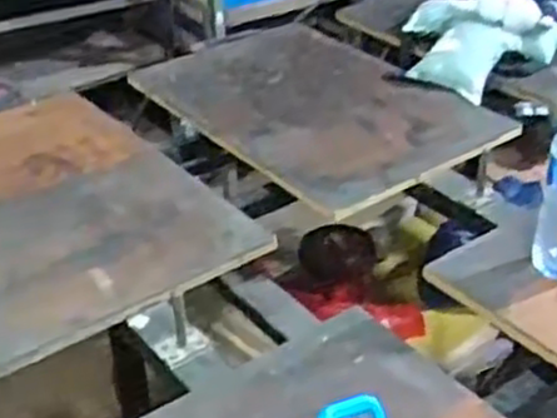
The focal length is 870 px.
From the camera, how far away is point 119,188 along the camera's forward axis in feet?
4.298

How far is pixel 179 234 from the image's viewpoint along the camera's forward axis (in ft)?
3.923

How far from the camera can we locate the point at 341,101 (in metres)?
1.556

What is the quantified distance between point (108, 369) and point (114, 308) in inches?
43.09

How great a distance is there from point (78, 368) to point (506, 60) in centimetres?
122.0

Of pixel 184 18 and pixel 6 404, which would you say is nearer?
pixel 6 404

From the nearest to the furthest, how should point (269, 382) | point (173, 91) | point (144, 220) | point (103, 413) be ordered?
point (269, 382) → point (144, 220) → point (173, 91) → point (103, 413)

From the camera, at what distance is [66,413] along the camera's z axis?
2064mm

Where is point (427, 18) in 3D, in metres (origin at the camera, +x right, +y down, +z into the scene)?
(0.296, -0.379, 1.723)

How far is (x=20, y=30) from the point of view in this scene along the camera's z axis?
2768mm

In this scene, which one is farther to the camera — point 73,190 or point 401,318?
point 401,318

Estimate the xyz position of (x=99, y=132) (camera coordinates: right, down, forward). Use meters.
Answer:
(-0.302, -0.130, 1.463)

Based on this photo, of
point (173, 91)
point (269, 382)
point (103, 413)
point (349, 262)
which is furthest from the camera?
point (103, 413)

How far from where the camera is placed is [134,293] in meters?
1.111

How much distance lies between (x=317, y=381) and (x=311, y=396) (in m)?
0.022

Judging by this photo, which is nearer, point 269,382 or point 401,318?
point 269,382

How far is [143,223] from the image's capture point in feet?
4.010

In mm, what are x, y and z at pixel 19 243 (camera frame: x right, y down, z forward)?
(-358, 47, 1199)

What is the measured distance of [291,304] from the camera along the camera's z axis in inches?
47.06

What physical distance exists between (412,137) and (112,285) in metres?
0.543

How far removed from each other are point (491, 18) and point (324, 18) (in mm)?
855

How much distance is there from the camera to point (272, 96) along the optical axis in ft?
5.283

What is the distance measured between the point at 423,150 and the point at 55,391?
1.151m
